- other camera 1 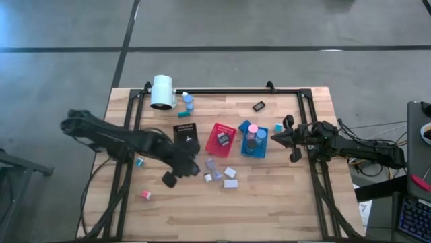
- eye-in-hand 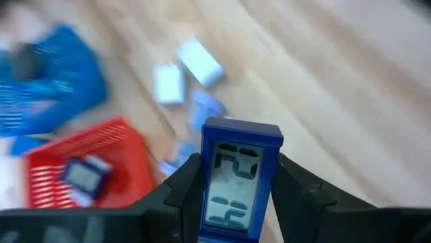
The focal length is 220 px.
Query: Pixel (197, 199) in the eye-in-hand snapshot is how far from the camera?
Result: 7.7 centimeters
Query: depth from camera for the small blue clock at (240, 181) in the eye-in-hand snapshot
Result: 9.2 centimeters
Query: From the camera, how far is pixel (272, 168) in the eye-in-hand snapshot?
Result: 9.0 centimeters
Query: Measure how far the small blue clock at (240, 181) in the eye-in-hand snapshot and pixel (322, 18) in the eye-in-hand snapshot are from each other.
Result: 26.5 centimeters
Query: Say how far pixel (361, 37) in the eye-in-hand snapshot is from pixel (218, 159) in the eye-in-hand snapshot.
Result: 26.1 centimeters
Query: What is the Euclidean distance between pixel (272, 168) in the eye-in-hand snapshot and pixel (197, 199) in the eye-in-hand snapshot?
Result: 3.3 centimeters
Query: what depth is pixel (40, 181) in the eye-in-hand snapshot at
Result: 26.6 centimeters
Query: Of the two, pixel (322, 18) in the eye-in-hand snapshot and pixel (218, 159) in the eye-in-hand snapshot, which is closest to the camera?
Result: pixel (218, 159) in the eye-in-hand snapshot
